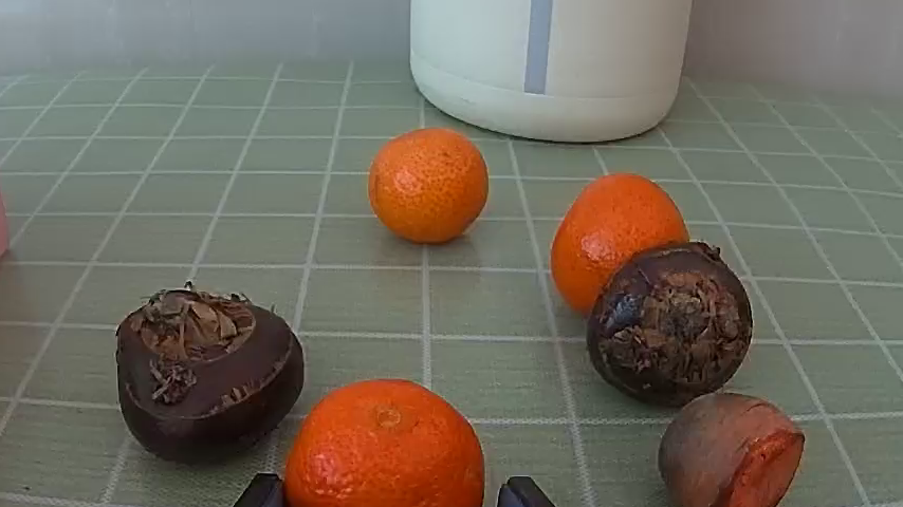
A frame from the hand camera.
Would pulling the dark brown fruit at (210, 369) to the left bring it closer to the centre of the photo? no
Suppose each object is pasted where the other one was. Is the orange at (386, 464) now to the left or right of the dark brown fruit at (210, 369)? left
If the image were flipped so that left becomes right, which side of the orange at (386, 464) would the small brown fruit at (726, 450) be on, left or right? left
